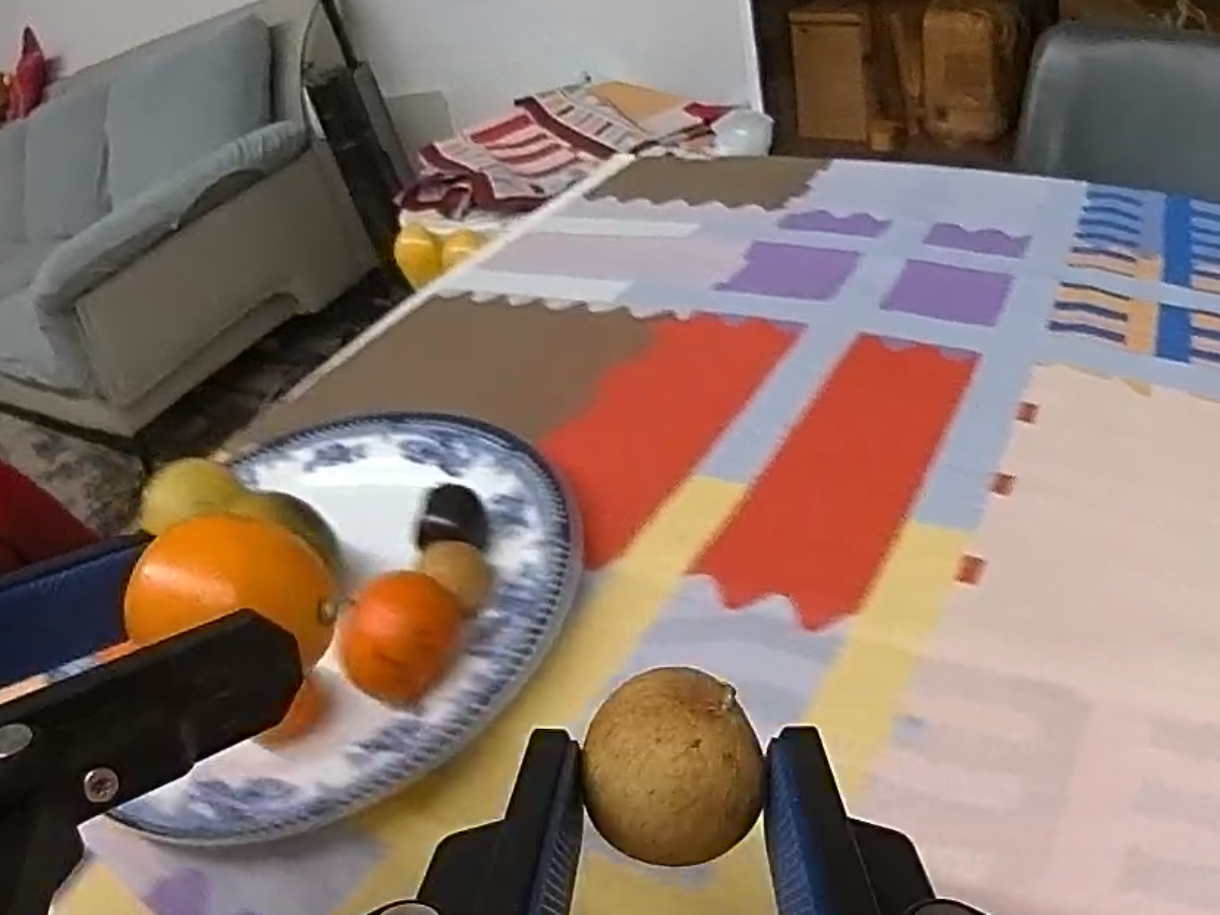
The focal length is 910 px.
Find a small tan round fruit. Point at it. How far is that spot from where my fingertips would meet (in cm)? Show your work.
Where the fingertips would meet: pixel (680, 763), depth ≈ 12.9 cm
Small tan round fruit: pixel (673, 763), depth ≈ 11.1 cm
Ahead = object depth - fingertip depth = 11.1 - 12.9 = -1.8 cm
Right of the fingertips ≈ -0.1 cm
Down from the fingertips ≈ -0.5 cm
Total distance = √(ahead² + right² + down²) = √((-1.8)² + (-0.1)² + (-0.5)²) = 1.9 cm
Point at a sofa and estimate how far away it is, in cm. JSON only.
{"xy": [145, 207], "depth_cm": 154.2}
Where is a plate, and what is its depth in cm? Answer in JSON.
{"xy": [547, 513], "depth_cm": 32.4}
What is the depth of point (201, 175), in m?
1.657
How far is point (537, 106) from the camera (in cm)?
155.2
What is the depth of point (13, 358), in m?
1.721
